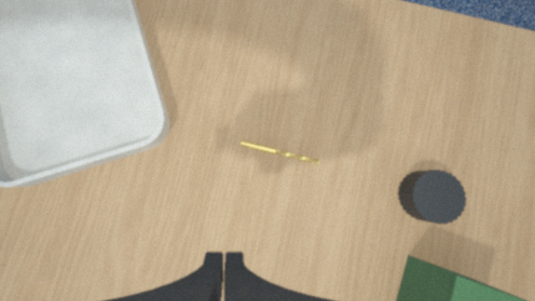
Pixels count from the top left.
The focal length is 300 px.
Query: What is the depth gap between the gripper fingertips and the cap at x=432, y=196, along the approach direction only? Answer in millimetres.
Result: 100 millimetres
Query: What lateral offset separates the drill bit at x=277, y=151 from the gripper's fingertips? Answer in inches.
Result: 1.7 inches to the right
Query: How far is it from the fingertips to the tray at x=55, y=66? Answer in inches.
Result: 9.8 inches
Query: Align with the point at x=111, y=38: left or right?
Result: Left
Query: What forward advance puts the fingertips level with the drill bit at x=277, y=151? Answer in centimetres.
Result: 12.0 centimetres
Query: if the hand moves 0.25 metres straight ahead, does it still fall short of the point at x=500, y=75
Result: No
